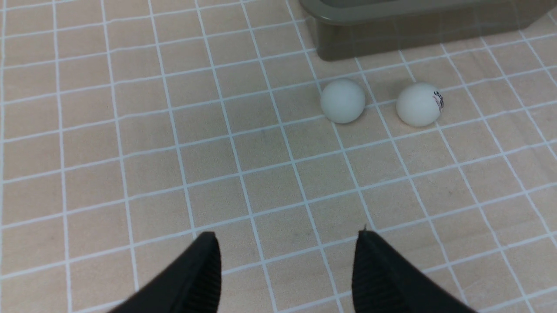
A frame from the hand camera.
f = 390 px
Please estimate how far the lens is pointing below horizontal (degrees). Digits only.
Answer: 63
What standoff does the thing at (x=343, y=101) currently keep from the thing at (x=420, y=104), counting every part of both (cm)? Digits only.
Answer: 3.2
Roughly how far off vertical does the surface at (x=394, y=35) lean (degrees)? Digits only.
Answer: 16
